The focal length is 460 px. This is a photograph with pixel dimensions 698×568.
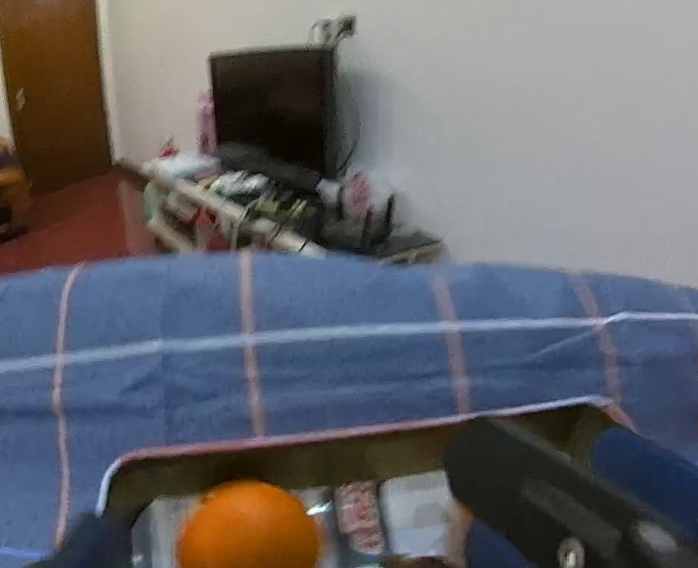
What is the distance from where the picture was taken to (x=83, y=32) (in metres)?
3.183

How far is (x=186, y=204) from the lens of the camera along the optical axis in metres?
1.903

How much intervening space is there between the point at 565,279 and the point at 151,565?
0.799 feet

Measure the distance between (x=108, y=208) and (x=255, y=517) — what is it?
340.3 cm

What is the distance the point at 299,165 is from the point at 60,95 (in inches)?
125.12

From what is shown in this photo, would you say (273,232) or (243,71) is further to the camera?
(243,71)

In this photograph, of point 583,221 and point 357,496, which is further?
point 583,221

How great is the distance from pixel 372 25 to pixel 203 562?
59.48 inches

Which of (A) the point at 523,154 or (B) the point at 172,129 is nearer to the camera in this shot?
(A) the point at 523,154

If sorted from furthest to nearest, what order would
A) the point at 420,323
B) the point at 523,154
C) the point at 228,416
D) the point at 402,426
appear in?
1. the point at 523,154
2. the point at 420,323
3. the point at 228,416
4. the point at 402,426

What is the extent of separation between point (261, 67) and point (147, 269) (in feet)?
5.120

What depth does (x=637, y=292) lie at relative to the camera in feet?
0.786

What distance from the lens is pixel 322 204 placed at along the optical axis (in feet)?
4.532

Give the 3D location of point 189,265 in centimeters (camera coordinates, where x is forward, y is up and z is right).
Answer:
(21.2, 1.0, -7.6)

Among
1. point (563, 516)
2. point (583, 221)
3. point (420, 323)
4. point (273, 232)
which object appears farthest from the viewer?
point (273, 232)

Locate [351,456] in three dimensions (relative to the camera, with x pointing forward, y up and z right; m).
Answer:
(0.155, -0.061, 0.001)

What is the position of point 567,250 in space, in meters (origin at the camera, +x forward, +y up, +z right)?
(1.040, 0.104, 0.534)

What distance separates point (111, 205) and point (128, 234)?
2.286ft

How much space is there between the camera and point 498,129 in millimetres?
1102

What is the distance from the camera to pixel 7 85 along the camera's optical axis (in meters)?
2.874

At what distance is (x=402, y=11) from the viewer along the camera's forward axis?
3.942 ft

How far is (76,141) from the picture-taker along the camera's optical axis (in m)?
3.547

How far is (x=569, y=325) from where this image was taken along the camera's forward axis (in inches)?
8.51
